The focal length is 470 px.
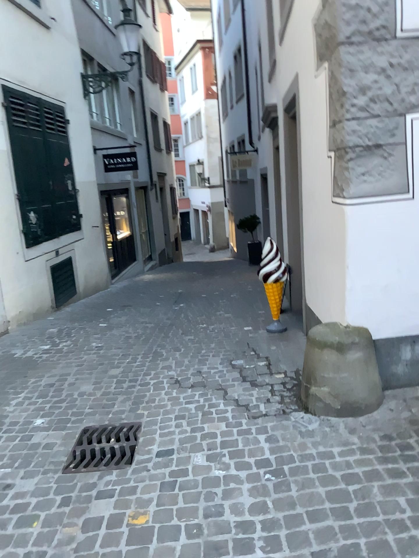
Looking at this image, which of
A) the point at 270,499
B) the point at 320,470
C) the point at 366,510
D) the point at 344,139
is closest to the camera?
the point at 366,510

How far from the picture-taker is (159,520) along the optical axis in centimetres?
194

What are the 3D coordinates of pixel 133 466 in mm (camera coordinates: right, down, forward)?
(-387, 994, 2387)

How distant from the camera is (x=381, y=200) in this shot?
263 cm

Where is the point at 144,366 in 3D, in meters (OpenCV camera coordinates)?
(-0.53, 0.77, 3.82)

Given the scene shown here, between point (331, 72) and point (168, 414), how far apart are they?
2.25m

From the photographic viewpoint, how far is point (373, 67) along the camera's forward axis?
99.0 inches

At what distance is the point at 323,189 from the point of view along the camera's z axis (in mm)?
3209

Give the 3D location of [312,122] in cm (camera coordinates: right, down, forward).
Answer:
(69, -101, 312)

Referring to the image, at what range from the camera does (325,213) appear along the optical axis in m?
3.16

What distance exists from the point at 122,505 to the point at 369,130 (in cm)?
228

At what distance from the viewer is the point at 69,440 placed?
8.99 feet

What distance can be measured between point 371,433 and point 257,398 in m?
0.79

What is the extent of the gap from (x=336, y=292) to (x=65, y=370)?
2333mm

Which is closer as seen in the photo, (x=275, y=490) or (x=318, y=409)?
(x=275, y=490)

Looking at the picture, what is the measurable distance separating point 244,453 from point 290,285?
266 centimetres

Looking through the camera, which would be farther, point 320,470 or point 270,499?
point 320,470

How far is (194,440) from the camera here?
8.40 feet

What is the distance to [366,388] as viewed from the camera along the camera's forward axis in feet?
8.55

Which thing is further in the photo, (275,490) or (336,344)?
(336,344)

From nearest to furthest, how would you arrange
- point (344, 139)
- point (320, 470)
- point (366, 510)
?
1. point (366, 510)
2. point (320, 470)
3. point (344, 139)

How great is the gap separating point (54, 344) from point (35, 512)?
2665 mm

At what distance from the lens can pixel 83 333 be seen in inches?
195
